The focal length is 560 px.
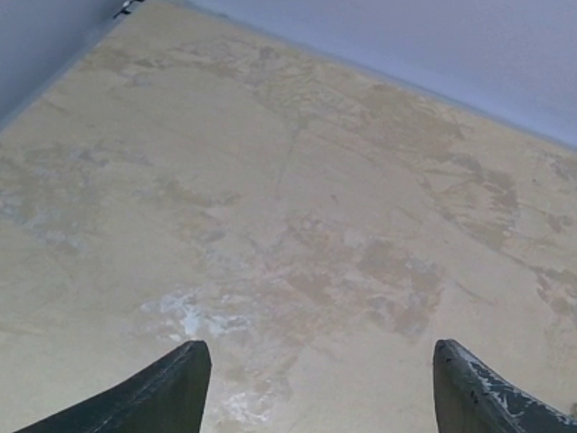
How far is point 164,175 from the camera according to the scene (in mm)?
495

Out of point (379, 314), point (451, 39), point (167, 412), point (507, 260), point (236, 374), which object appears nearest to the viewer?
point (167, 412)

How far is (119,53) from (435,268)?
1.241 feet

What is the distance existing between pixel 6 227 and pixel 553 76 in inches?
21.07

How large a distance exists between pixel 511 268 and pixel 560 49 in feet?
0.812

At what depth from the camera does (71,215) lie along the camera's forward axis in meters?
0.458

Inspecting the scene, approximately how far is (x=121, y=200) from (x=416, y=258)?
0.249 meters

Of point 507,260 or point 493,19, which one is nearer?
point 507,260

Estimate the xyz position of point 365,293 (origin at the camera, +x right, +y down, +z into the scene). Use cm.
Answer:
(6.2, 6.2, 44.1)

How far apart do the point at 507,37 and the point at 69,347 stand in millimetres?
499

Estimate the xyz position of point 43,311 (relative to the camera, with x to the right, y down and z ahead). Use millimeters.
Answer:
(-169, 67, 404)

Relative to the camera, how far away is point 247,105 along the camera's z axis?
565 millimetres

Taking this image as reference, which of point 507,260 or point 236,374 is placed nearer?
point 236,374

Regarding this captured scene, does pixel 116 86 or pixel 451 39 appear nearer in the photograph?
pixel 116 86

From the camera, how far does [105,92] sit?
0.552 meters

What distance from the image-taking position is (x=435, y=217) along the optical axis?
0.500 metres

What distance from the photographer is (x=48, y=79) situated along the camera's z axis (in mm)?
588

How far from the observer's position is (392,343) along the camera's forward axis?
0.415 metres

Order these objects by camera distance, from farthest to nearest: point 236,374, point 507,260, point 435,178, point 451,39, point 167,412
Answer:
point 451,39 → point 435,178 → point 507,260 → point 236,374 → point 167,412

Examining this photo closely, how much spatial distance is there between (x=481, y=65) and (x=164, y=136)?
0.343 m

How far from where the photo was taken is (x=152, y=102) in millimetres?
552

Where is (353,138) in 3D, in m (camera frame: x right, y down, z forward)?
(0.065, -0.076, 0.553)

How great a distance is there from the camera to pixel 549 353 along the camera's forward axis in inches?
16.62
